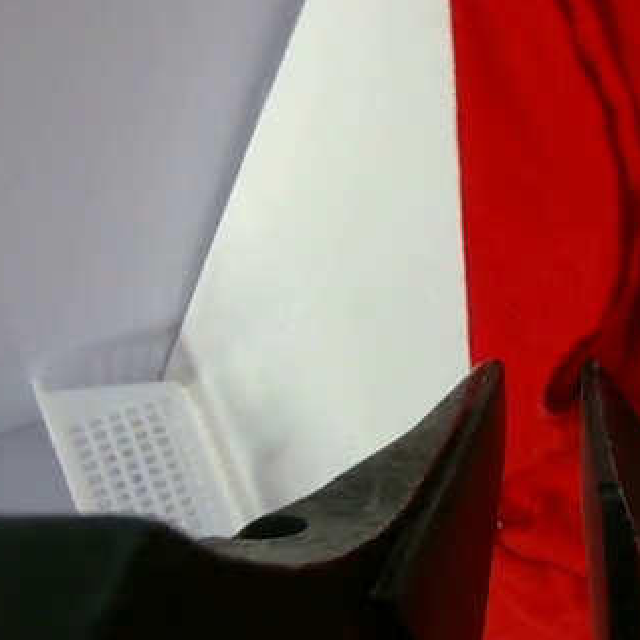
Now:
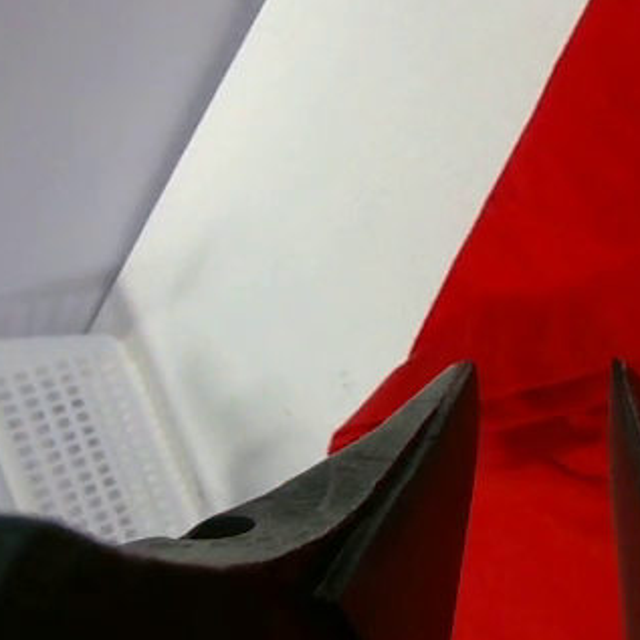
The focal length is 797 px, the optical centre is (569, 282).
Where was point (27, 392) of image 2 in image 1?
[101, 438]
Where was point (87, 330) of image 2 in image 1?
[159, 376]
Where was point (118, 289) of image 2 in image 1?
[181, 340]
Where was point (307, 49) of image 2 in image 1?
[299, 146]
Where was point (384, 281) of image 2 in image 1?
[373, 357]
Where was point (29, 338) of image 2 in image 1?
[103, 387]
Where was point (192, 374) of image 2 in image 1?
[242, 422]
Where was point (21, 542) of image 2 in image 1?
on the gripper
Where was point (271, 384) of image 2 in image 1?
[300, 439]
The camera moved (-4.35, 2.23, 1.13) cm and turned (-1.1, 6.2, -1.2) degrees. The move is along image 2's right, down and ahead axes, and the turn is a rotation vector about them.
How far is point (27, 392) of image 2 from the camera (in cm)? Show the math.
In image 1: (101, 438)
Lens distortion: too large to triangulate
Depth by eye ≈ 55.7 cm
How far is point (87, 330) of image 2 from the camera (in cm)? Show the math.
In image 1: (159, 376)
Lens distortion: small
Corrected for the turn = (159, 376) rotated by (1.1, -6.2, 1.2) degrees = (42, 356)
Disparity in x = 42 − 87 = -45 px
Pixels from centre = 42 − 569 = -527 px
Depth = (focal length × move right − pixels from centre × move ahead) ÷ disparity = (797 × (-4.35) − (-527) × 1.13) ÷ (-45) = (-3466.95 − (-595.51)) ÷ (-45) = -2871.44 ÷ (-45) = 63.8 cm
